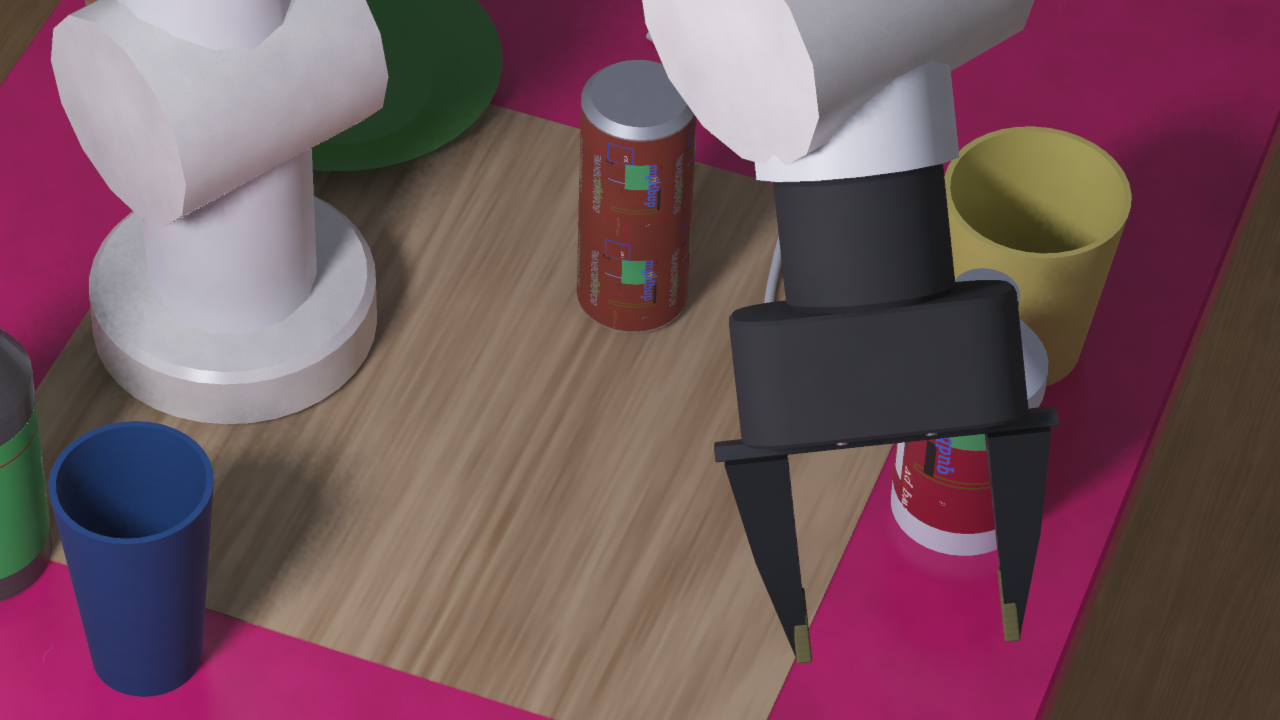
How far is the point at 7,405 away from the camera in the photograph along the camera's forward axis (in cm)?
178.9

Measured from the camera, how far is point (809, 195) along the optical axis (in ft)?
5.146

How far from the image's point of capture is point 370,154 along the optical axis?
2.050m

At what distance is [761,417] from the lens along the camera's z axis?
5.188 feet

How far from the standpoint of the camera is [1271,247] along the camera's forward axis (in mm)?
3211

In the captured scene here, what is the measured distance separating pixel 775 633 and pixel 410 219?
1.013 feet

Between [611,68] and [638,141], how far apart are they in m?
0.045

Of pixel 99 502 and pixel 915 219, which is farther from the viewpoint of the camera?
pixel 99 502

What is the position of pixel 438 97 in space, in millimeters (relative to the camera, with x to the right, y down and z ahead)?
(-100, -131, 2089)

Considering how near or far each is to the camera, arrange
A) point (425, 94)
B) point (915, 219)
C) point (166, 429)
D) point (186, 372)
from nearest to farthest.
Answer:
point (915, 219), point (166, 429), point (186, 372), point (425, 94)

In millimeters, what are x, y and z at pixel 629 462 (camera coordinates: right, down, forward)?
(-5, 47, 1934)

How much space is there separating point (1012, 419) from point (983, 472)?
0.282m

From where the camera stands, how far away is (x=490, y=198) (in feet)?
6.727

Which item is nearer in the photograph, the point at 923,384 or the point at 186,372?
the point at 923,384

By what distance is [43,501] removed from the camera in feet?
6.089

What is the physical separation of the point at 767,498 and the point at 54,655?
0.402 m

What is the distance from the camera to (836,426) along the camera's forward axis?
62.10 inches
